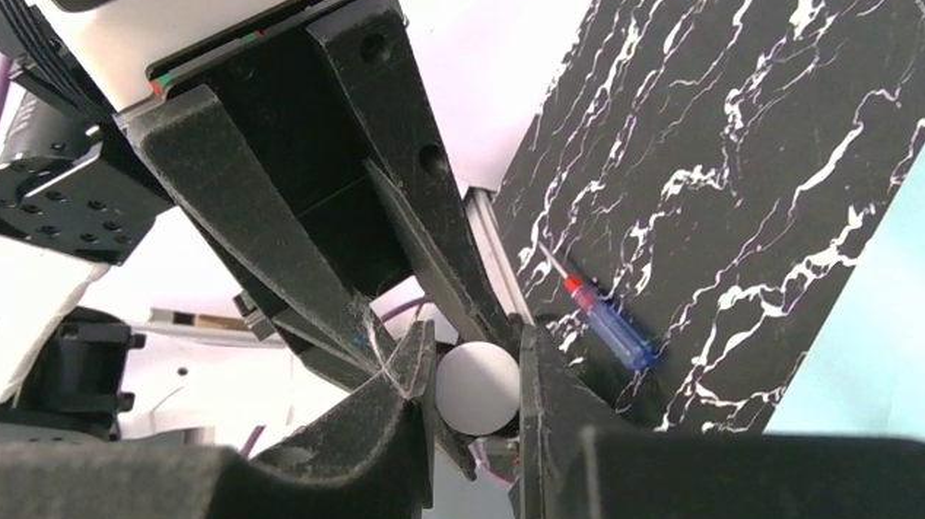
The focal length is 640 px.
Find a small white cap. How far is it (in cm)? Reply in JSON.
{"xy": [479, 372], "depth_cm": 13.6}
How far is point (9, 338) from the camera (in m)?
0.336
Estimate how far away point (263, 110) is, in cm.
16.3
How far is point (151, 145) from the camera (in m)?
0.141
